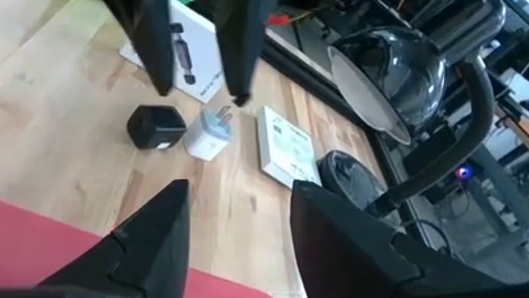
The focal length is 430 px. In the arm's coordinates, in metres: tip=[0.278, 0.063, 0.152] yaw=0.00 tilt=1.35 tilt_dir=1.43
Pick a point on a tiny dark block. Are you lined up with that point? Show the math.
Tiny dark block: pixel (156, 127)
Going straight down, the gripper lands: below the picture
Offset right in the picture ~ 0.023 m
Offset up in the picture ~ 0.217 m
Picture right, in the arm's axes = (cos(yaw), sin(yaw)) = (cos(0.00), sin(0.00)) = (1.000, 0.000)
Picture up, in the arm's axes = (-sin(yaw), cos(yaw)) = (0.000, 1.000)
Move = offset right * picture right + offset up * picture up = 0.023 * (1.000, 0.000) + 0.217 * (0.000, 1.000) = (0.023, 0.217) m
Target = tip + move = (0.278, 0.063) + (0.023, 0.217) = (0.301, 0.280) m
Length of the move = sqrt(0.023**2 + 0.217**2) = 0.218 m
Lined up (within 0.02 m)? 0.218 >= 0.02, so no
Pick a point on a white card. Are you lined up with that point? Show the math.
White card: pixel (286, 145)
Going straight down, the gripper lands: below the picture
Offset right in the picture ~ 0.195 m
Offset up in the picture ~ 0.324 m
Picture right, in the arm's axes = (cos(yaw), sin(yaw)) = (cos(0.00), sin(0.00)) = (1.000, 0.000)
Picture up, in the arm's axes = (-sin(yaw), cos(yaw)) = (0.000, 1.000)
Move = offset right * picture right + offset up * picture up = 0.195 * (1.000, 0.000) + 0.324 * (0.000, 1.000) = (0.195, 0.324) m
Target = tip + move = (0.278, 0.063) + (0.195, 0.324) = (0.473, 0.387) m
Length of the move = sqrt(0.195**2 + 0.324**2) = 0.378 m
Lined up (within 0.02 m)? 0.378 >= 0.02, so no
